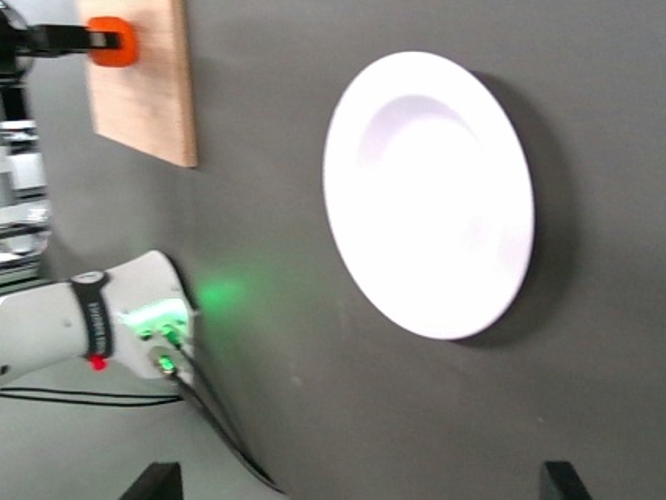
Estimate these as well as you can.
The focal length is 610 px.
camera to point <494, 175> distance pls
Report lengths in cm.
Around 40.4 centimetres.
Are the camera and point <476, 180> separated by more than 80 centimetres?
no
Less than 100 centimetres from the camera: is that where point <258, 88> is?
yes
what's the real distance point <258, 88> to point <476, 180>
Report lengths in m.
They're about 0.319 metres apart.
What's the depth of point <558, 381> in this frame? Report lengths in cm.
I'd estimate 42.6 centimetres.
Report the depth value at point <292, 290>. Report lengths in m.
Depth: 0.693 metres.
